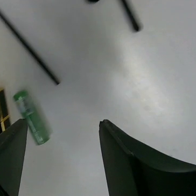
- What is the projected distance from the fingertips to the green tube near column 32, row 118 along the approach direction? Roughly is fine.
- 6 centimeters
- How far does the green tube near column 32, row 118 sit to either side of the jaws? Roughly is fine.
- 4 centimeters left
